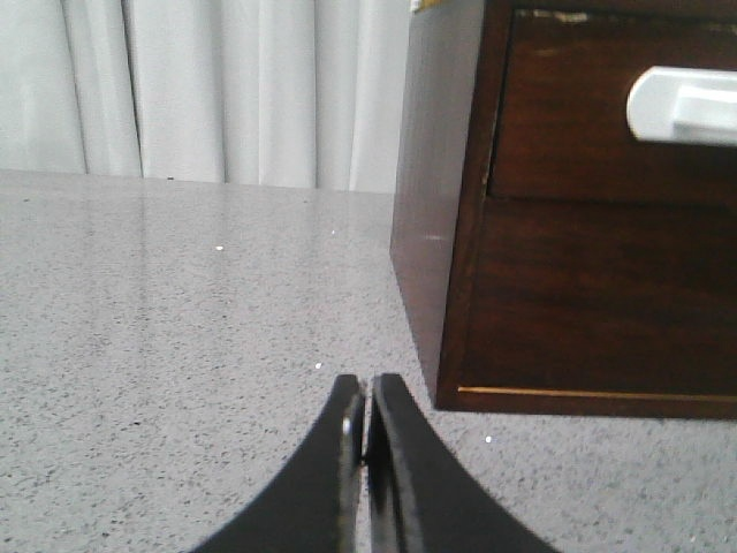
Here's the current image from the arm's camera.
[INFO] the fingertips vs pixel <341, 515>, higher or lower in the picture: Higher
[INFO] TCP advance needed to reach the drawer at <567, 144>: 16.5 cm
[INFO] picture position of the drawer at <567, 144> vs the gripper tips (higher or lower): Higher
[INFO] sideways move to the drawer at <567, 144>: Right by 9.4 cm
